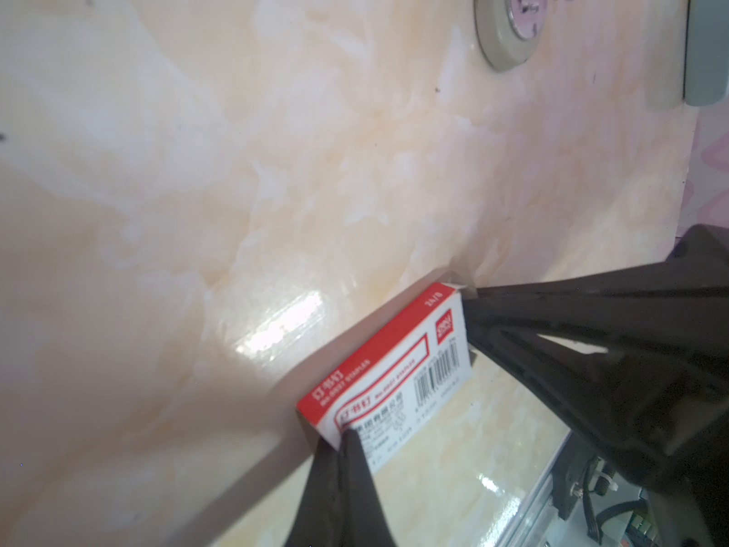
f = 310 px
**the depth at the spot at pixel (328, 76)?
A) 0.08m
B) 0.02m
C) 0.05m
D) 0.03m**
A

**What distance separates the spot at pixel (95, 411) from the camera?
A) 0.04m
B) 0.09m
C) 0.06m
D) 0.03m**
C

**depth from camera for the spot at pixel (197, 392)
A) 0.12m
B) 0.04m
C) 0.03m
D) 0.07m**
D

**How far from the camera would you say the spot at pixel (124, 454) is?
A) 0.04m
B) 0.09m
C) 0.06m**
C

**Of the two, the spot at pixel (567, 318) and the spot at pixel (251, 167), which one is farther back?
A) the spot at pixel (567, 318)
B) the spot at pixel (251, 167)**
A

